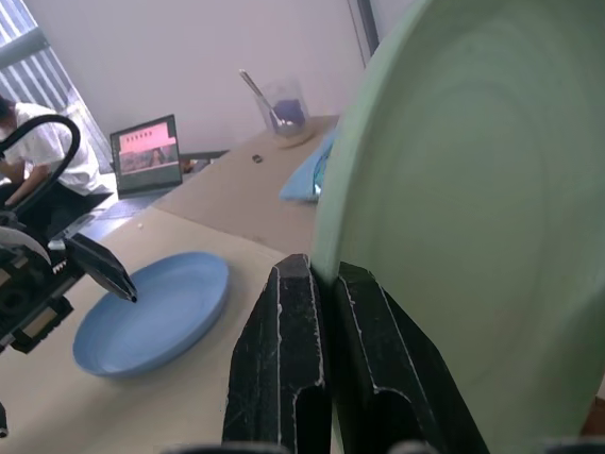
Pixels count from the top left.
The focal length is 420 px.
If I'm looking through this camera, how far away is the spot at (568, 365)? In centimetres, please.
17.6 cm.
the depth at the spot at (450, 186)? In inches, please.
5.3 in.
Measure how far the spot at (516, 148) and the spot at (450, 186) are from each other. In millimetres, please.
38 mm.
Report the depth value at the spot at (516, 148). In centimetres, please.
15.2 cm.
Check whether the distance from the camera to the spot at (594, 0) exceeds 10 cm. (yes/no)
Yes.
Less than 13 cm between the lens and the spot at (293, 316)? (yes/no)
Yes.
